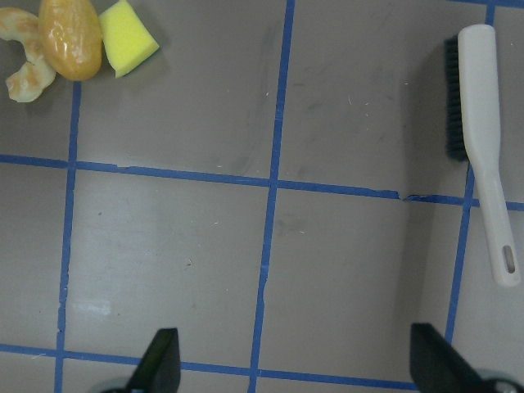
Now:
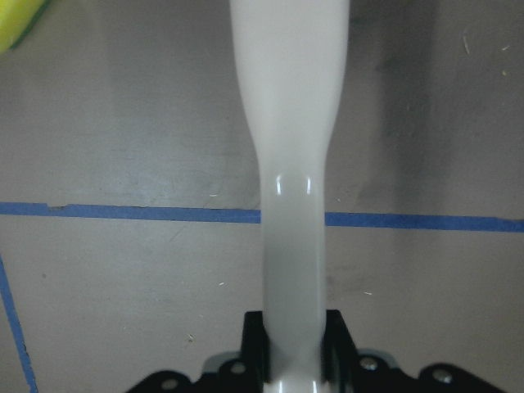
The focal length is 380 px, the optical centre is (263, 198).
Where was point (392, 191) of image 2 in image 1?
[316, 170]
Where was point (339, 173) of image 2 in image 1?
[289, 158]
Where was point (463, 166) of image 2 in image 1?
[351, 159]
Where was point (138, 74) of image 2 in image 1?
[189, 97]
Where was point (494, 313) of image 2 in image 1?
[371, 248]
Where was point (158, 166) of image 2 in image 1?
[190, 147]
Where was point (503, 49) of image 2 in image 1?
[366, 104]
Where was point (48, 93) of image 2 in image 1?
[136, 101]
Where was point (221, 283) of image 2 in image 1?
[215, 223]
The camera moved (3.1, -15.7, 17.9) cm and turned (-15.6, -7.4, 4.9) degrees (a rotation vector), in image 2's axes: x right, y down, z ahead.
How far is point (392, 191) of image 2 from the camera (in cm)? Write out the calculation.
In image 1: (316, 170)
Lens distortion: small
Without the rotation = (316, 170) rotated by (15.6, 7.4, -4.9) degrees = (365, 51)
Shift in y = 51 - 191 = -140 px
Pixels from centre = 51 - 198 = -147 px
Depth = (focal length × move down - pixels from centre × move ahead) / shift = (380 × (-15.7) - (-147) × 17.9) / (-140) = (-5966 - (-2631.3)) / (-140) = -3334.7 / (-140) = 23.8 cm
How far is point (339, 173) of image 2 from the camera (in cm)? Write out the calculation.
In image 1: (289, 158)
Lens distortion: small
Without the rotation = (289, 158) rotated by (15.6, 7.4, -4.9) degrees = (334, 41)
Shift in y = 41 - 173 = -132 px
Pixels from centre = 41 - 198 = -157 px
Depth = (focal length × move down - pixels from centre × move ahead) / shift = (380 × (-15.7) - (-157) × 17.9) / (-132) = (-5966 - (-2810.3)) / (-132) = -3155.7 / (-132) = 23.9 cm
